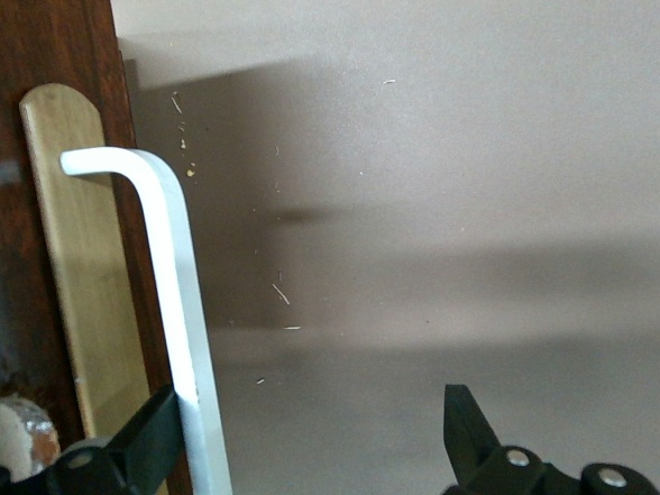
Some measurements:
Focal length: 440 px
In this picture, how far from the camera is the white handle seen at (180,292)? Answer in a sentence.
From where the picture was taken, the white handle seen at (180,292) is about 0.129 metres away.
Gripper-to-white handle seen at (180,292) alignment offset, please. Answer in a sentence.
The gripper is lined up with the white handle seen at (180,292) once it moves 0.039 metres to the left and 0.047 metres up.
